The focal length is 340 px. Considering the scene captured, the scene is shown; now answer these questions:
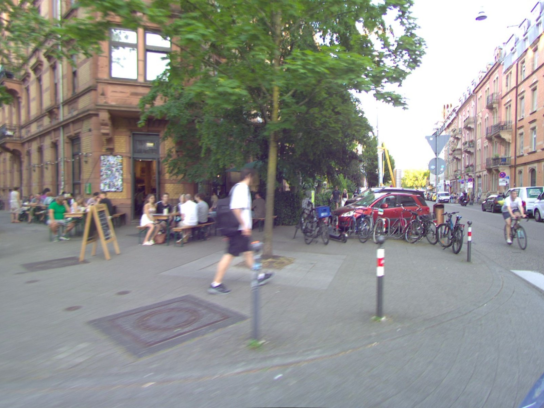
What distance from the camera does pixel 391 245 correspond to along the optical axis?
363 inches

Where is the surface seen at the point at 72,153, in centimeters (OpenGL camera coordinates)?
(-922, 225, -1613)

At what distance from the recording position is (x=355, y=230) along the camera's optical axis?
10413mm

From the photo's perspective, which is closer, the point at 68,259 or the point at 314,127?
the point at 68,259

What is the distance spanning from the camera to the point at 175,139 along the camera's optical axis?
1176 centimetres

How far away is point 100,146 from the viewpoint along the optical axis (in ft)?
45.1

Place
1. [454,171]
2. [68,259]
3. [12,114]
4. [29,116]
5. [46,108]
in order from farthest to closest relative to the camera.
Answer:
[454,171]
[12,114]
[29,116]
[46,108]
[68,259]

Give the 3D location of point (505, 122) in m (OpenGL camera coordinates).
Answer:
(24.29, 8.12, -33.90)

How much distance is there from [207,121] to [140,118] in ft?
10.5

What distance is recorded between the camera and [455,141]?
2480 inches

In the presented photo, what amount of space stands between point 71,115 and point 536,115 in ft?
112

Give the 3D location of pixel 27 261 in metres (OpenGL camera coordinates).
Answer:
(-4.98, -1.14, -7.17)

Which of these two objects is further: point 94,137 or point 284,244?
point 94,137

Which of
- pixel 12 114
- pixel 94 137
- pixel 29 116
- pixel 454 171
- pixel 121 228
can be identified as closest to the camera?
pixel 121 228

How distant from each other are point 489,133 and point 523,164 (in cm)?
878

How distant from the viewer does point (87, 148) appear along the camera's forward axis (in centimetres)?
1414

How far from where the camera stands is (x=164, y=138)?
12.8 meters

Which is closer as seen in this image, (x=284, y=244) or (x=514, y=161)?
(x=284, y=244)

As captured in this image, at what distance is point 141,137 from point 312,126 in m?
8.44

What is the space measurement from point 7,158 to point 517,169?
43970mm

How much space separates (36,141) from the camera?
19.6 m

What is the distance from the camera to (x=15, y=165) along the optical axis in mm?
23578

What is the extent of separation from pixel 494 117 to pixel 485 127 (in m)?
4.55
